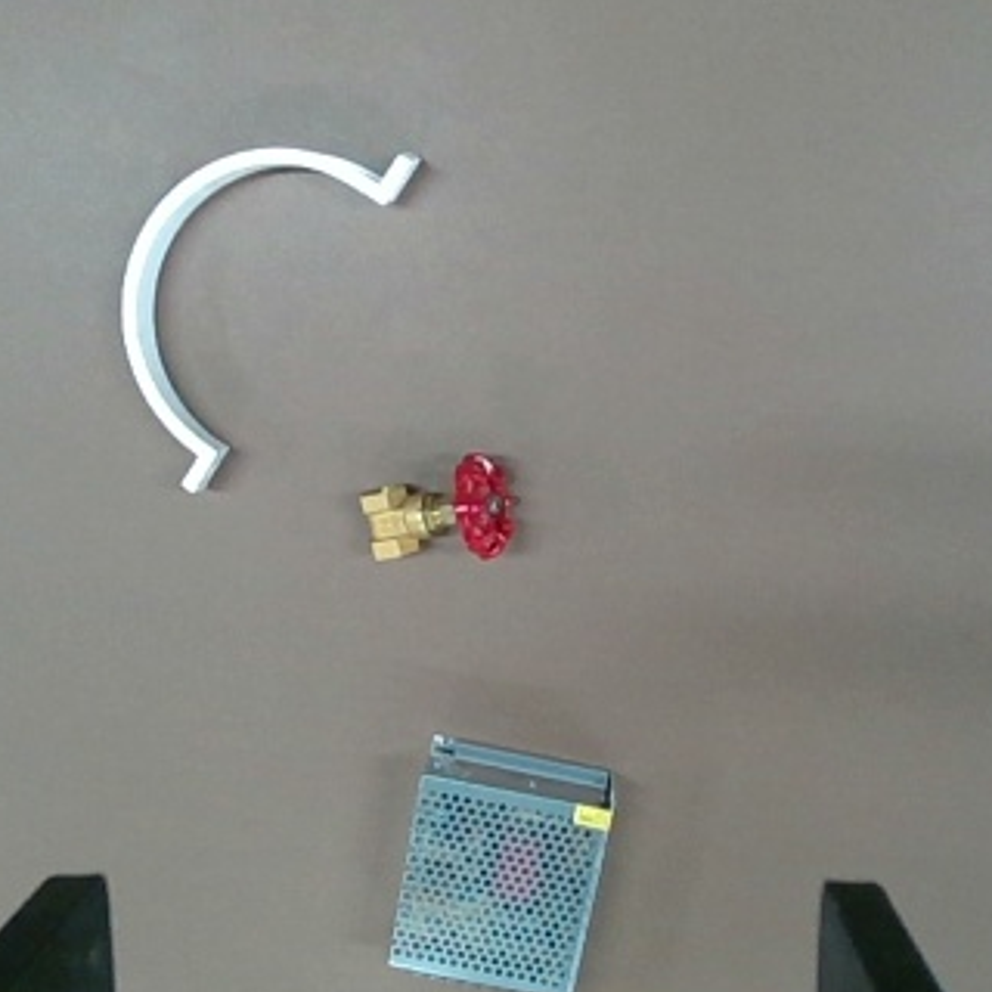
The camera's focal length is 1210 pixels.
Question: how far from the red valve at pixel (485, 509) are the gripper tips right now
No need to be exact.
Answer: I estimate 16 in.

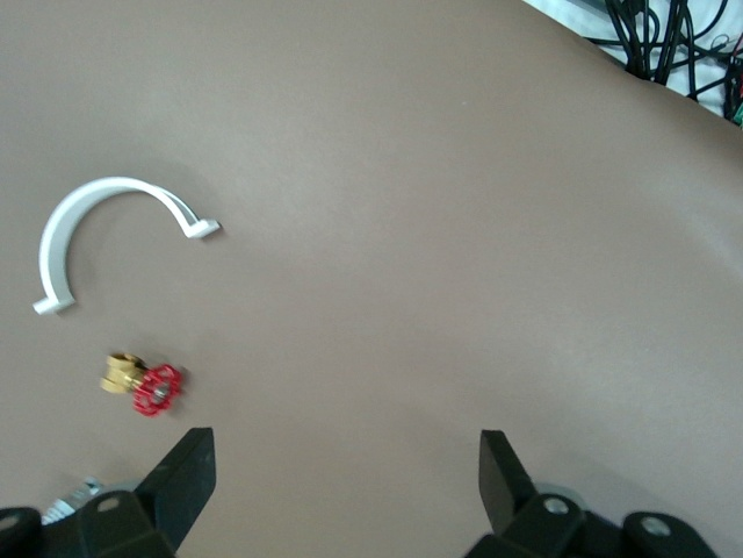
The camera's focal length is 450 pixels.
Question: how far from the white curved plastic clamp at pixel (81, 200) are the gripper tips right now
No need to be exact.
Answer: I estimate 17 in.

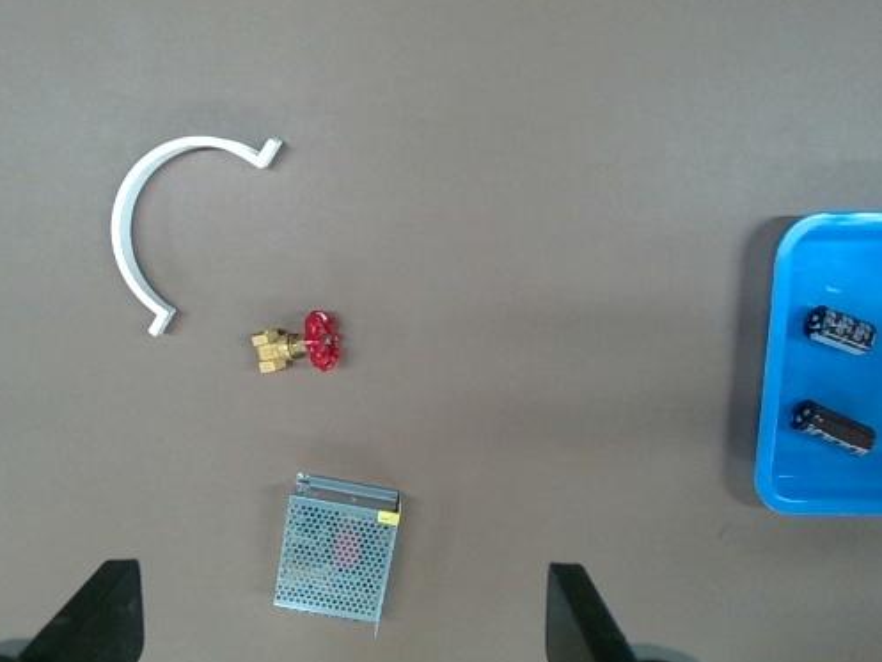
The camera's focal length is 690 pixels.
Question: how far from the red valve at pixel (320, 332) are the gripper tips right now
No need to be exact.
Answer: I estimate 17 in.

